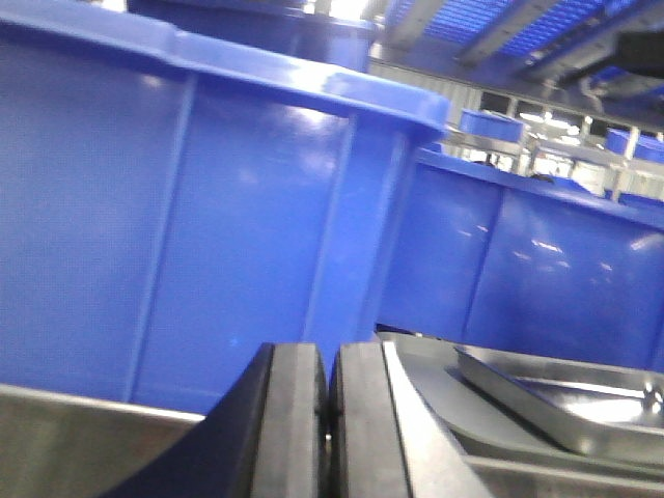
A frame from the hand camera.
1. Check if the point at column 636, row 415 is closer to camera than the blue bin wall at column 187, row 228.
No.
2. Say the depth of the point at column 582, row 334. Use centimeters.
52.2 centimeters.
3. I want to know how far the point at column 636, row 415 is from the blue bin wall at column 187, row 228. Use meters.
0.421 meters.
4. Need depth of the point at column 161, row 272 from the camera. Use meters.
0.230 meters.
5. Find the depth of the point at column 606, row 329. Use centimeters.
52.4 centimeters.
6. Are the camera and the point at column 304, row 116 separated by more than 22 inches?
No.
